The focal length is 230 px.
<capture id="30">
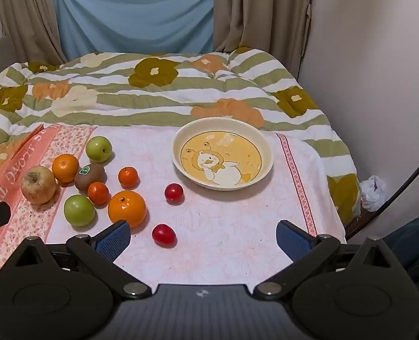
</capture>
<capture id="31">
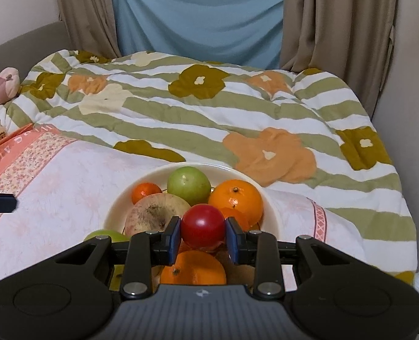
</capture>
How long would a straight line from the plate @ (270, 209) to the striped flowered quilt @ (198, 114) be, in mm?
The Euclidean distance from the plate @ (270, 209) to the striped flowered quilt @ (198, 114) measures 590mm.
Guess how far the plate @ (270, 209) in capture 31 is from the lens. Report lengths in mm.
Seen from the camera, the plate @ (270, 209) in capture 31 lies at a depth of 256mm.
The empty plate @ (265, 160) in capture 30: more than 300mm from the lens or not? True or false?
true
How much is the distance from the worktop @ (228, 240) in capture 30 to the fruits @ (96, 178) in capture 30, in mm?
The segment joining the worktop @ (228, 240) in capture 30 and the fruits @ (96, 178) in capture 30 has a length of 256mm.
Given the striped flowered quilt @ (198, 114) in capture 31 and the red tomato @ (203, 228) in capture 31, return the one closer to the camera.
Depth-wise, of the striped flowered quilt @ (198, 114) in capture 31 and the red tomato @ (203, 228) in capture 31, the nearer is the red tomato.
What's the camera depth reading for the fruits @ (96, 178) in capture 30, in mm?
Relative to the camera, the fruits @ (96, 178) in capture 30 sits at a depth of 380mm.
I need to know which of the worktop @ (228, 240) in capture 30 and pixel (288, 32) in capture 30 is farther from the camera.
As for the worktop @ (228, 240) in capture 30 and pixel (288, 32) in capture 30, the farther away is pixel (288, 32) in capture 30.
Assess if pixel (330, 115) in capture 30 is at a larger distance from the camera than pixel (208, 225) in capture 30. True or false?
true
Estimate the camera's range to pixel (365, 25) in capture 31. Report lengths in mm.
In camera coordinates, pixel (365, 25) in capture 31 has a depth of 809mm.
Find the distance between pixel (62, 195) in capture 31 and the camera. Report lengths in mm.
The range from the camera to pixel (62, 195) in capture 31 is 302mm.
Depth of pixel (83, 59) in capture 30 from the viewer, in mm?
The distance from the camera to pixel (83, 59) in capture 30 comes out to 1209mm.
